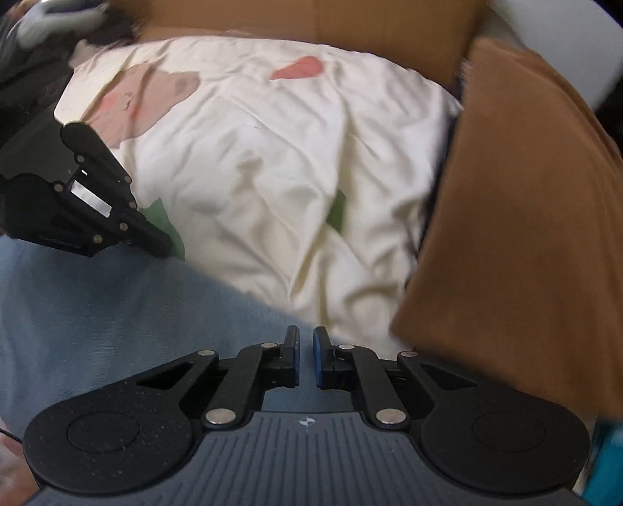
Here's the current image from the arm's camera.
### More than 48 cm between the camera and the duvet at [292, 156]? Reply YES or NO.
NO

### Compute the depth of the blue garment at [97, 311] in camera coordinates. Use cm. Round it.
18 cm

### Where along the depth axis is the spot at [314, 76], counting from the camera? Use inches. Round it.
11 in

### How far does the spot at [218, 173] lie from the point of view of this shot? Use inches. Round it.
9 in

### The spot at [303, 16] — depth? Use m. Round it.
0.35 m

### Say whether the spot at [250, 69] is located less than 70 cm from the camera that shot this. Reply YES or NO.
YES

